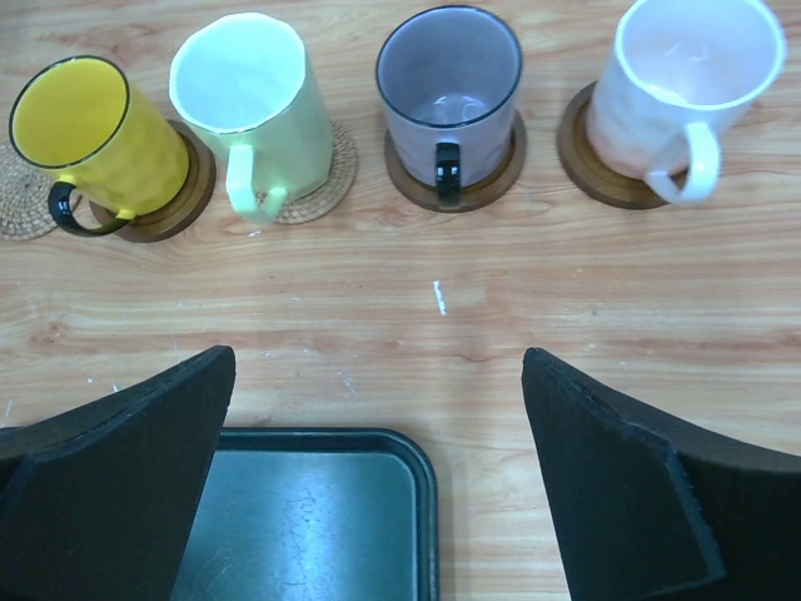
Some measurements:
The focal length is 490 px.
estimated width of the yellow cup @ (81, 124) (cm) ... 8.5
the yellow cup @ (81, 124) distance from the tan coaster @ (309, 207) (cm) ... 18.0
viewer distance to the dark brown coaster @ (479, 194) (cm) ... 35.9
